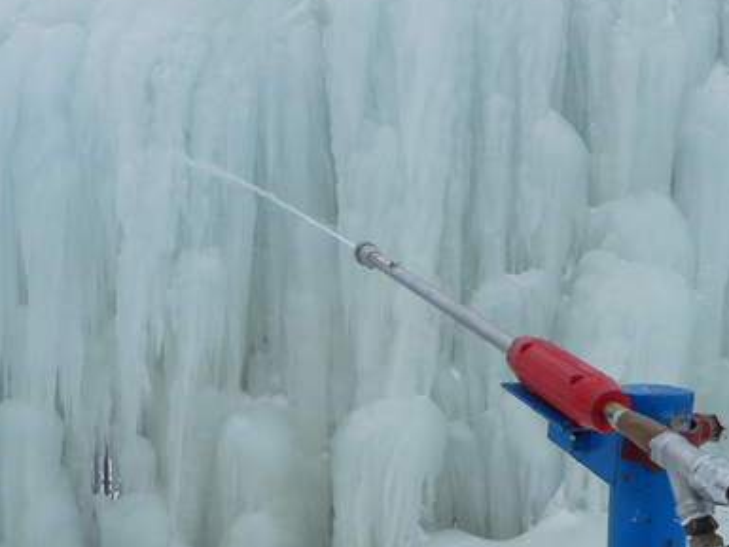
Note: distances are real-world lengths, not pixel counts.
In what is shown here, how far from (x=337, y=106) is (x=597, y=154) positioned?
46.1 inches

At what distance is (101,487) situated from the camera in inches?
158

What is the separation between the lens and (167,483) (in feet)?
11.8

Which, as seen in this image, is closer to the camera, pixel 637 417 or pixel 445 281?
pixel 637 417

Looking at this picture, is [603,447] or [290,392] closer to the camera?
[603,447]

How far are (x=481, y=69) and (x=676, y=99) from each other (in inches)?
33.2

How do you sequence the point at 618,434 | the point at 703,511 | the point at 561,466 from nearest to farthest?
the point at 703,511 < the point at 618,434 < the point at 561,466

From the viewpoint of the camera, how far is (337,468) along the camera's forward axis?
3.14 m

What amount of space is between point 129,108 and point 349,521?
2086 mm

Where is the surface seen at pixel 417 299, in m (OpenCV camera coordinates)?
(0.22, 0.11, 3.12)

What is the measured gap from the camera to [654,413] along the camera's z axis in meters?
0.87

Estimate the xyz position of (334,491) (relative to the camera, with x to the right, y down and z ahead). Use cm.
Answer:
(-13, 95, 320)

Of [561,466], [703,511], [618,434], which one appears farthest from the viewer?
[561,466]

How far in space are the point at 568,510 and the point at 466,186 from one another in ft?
4.85

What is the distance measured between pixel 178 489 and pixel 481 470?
1.42 m

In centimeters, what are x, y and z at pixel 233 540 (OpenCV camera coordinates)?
(-58, 118, 326)

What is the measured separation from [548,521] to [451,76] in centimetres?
193

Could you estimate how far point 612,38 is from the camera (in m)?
3.24

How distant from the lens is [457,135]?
3.32 metres

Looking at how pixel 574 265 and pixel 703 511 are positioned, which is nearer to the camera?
pixel 703 511

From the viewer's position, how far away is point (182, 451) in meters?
3.52

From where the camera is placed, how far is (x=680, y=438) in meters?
0.70

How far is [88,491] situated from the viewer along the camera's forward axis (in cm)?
381
